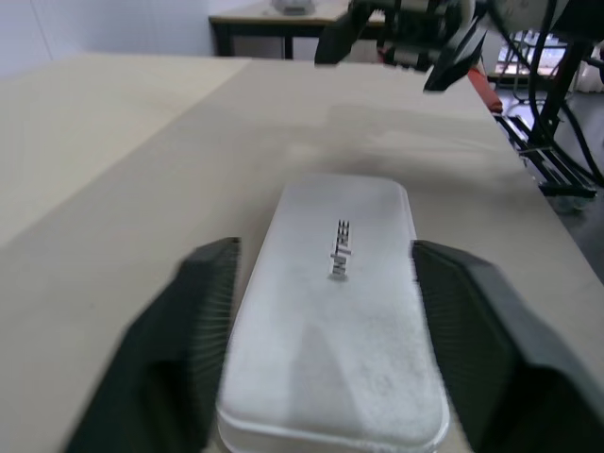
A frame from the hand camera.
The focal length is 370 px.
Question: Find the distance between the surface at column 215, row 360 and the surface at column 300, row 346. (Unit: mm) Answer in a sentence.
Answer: Measured point to point, the surface at column 215, row 360 and the surface at column 300, row 346 are 80mm apart.

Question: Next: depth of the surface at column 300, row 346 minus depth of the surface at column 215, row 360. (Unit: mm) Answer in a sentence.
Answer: The additional distance from the camera to the surface at column 300, row 346, beyond the surface at column 215, row 360, is 75mm.

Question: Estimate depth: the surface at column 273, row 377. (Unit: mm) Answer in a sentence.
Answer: From where the picture was taken, the surface at column 273, row 377 is about 139mm away.

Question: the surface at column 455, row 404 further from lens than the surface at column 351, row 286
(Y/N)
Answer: N.

